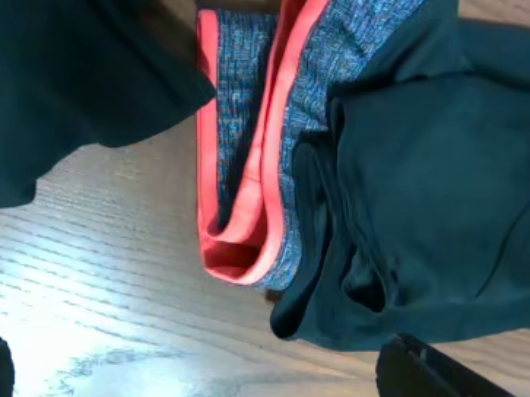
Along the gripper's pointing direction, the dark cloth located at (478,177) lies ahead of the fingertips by 0.20 meters.
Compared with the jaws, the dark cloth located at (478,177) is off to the right.
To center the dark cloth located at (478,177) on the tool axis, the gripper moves 0.18 meters right and 0.05 meters down.
